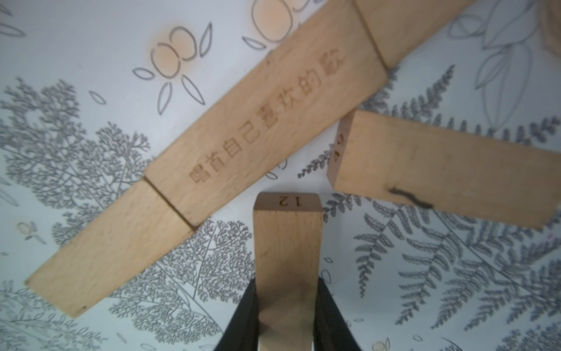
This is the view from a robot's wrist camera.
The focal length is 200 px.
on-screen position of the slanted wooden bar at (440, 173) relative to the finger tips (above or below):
above
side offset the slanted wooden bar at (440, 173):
0.05 metres to the right
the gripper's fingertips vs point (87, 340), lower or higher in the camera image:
higher
